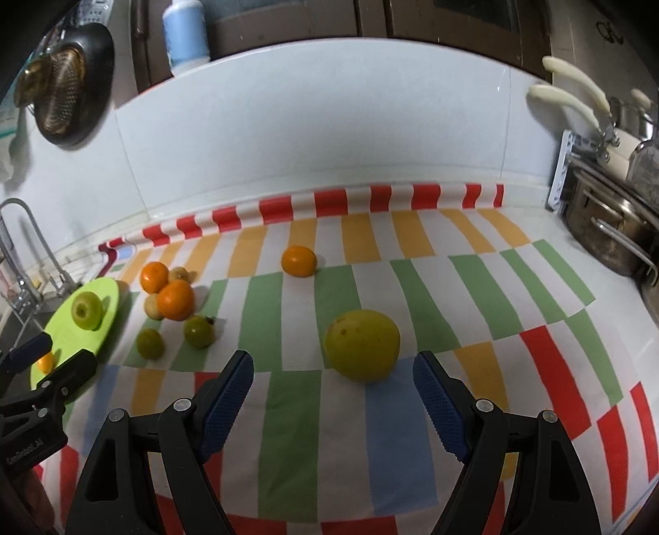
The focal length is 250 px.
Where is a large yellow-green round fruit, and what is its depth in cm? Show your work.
Location: (362, 340)
Opposite edges: (323, 346), (399, 346)
Span in pixels = 399 - 323 = 76 px
True span ≈ 4.7 cm
Depth = focal length × true span / span in pixels = 250 × 4.7 / 76 = 15.5 cm
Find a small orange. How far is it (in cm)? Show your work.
Location: (298, 261)
Opposite edges: (281, 261), (316, 261)
Span in pixels = 316 - 281 = 35 px
True span ≈ 3.6 cm
Depth = focal length × true span / span in pixels = 250 × 3.6 / 35 = 25.7 cm
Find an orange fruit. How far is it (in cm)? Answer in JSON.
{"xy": [175, 299], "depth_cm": 20.9}
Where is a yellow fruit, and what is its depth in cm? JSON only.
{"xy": [152, 309], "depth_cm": 21.7}
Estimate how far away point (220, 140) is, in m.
0.279
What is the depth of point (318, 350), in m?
0.193
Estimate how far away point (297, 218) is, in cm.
34.7
